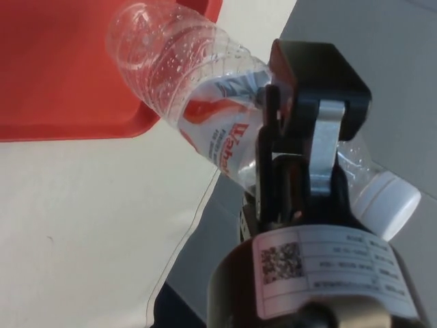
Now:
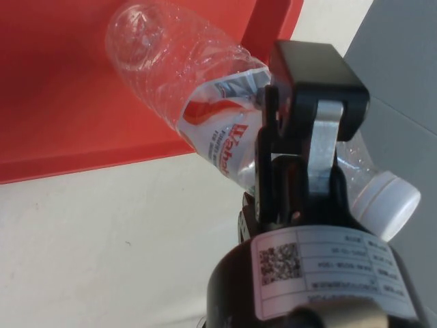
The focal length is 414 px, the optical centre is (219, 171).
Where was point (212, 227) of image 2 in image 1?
[144, 225]
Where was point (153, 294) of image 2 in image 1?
[79, 297]
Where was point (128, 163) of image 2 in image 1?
[50, 133]
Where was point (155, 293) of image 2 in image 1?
[81, 297]
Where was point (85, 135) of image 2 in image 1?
[2, 94]
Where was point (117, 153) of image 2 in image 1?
[38, 120]
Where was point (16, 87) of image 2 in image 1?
out of view
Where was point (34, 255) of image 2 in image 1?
out of view
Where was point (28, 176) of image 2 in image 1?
out of view
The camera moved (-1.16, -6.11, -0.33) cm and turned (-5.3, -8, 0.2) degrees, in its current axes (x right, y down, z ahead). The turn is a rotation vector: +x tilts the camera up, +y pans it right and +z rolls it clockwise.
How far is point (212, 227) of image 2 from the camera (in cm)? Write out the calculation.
Same point in image 1: (144, 225)
Lens distortion: small
Without the rotation = (144, 225) rotated by (5.3, 8, -0.2) degrees = (203, 186)
Shift in y = 186 - 227 = -41 px
Pixels from centre = 186 - 171 = 15 px
Depth = (focal length * move down - pixels from centre * move ahead) / shift = (414 * (-6.11) - 15 * (-0.33)) / (-41) = (-2529.54 - (-4.95)) / (-41) = -2524.59 / (-41) = 61.6 cm
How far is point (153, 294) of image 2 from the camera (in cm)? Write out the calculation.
Same point in image 1: (79, 297)
Lens distortion: small
Without the rotation = (79, 297) rotated by (5.3, 8, -0.2) degrees = (144, 253)
Shift in y = 253 - 294 = -41 px
Pixels from centre = 253 - 171 = 82 px
Depth = (focal length * move down - pixels from centre * move ahead) / shift = (414 * (-6.11) - 82 * (-0.33)) / (-41) = (-2529.54 - (-27.06)) / (-41) = -2502.48 / (-41) = 61.0 cm
